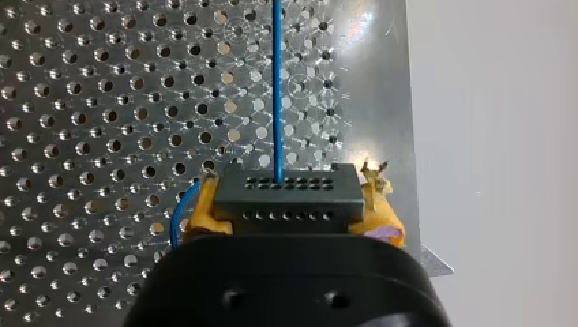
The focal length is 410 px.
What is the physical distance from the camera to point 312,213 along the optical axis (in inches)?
4.75

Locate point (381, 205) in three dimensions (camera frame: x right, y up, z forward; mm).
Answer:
(28, -9, 126)

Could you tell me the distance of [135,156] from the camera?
0.946 ft

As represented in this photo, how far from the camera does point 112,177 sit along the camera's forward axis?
289 millimetres

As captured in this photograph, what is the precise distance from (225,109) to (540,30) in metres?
0.268

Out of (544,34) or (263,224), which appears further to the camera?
(544,34)

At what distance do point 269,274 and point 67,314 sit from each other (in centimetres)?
28.1

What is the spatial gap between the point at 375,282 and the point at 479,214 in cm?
30.4

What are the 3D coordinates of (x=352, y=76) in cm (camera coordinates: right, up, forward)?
(4.6, 7.4, 30.8)

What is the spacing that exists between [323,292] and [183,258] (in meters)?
0.031

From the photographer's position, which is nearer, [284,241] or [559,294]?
[284,241]

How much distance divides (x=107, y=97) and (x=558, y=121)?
36.0 centimetres

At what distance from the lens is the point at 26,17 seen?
27.2 cm

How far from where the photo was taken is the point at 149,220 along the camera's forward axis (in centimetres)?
30.0

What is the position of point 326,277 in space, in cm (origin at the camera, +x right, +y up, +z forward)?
(0.7, -2.0, 8.1)

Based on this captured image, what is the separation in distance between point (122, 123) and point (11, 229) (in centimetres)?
10.5

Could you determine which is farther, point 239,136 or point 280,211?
point 239,136

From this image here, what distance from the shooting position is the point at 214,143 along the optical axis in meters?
0.299

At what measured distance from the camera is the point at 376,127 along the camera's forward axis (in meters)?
0.316

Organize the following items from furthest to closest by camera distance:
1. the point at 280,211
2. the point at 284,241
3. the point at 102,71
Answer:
the point at 102,71, the point at 280,211, the point at 284,241

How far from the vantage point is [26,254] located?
28.7 cm

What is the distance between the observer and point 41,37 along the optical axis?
27.4cm

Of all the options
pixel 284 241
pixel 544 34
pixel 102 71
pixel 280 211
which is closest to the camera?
pixel 284 241
